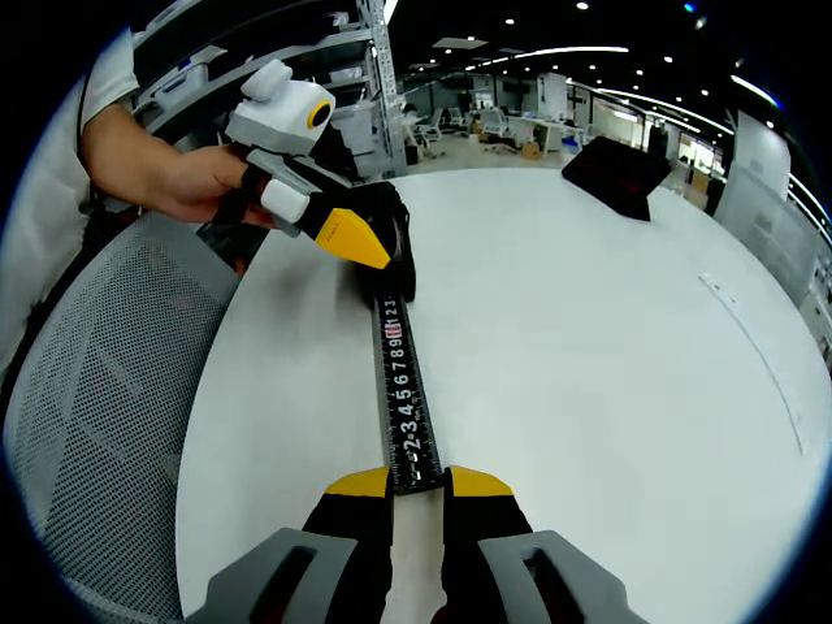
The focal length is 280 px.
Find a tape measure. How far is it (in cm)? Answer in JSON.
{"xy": [406, 416], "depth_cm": 13.2}
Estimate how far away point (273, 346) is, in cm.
19.5
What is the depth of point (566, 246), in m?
0.255
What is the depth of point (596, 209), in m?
0.325
